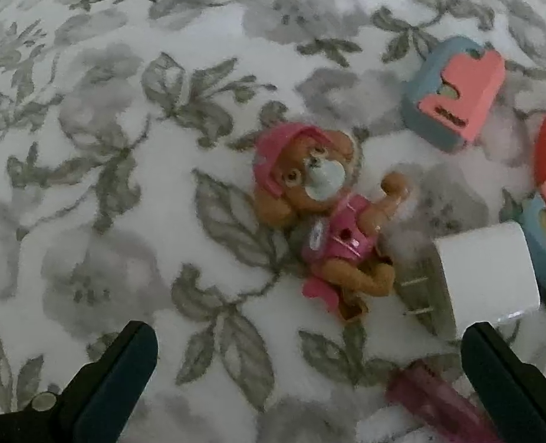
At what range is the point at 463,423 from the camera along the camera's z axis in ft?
0.384

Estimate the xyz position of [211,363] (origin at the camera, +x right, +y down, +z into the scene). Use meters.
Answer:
(-0.027, 0.060, 0.145)

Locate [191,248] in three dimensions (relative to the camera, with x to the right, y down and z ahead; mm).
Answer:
(-37, 12, 160)

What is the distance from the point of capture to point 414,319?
0.468 feet

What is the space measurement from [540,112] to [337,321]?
0.171 metres

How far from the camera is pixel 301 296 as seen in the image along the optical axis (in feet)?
0.493

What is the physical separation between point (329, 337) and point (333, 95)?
119 millimetres

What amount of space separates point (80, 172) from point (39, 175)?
3.2cm

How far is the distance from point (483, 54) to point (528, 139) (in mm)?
55

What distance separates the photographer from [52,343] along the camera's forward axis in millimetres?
152

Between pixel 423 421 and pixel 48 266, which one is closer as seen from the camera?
pixel 423 421

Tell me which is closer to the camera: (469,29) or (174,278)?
(174,278)

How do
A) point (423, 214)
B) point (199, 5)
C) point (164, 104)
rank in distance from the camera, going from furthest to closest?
point (199, 5) > point (164, 104) > point (423, 214)

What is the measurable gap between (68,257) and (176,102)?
0.326 feet

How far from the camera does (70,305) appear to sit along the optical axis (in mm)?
157

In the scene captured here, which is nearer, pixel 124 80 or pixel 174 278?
pixel 174 278

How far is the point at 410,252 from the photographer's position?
15.1 centimetres

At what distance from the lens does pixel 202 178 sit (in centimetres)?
17.0

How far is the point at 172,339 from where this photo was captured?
0.489 ft

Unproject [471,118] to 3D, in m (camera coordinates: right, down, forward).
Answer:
(0.092, -0.049, 0.147)

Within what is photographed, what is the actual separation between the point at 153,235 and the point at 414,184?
12.5 centimetres

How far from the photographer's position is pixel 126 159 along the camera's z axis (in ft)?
0.582

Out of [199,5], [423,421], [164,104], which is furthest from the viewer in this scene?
[199,5]
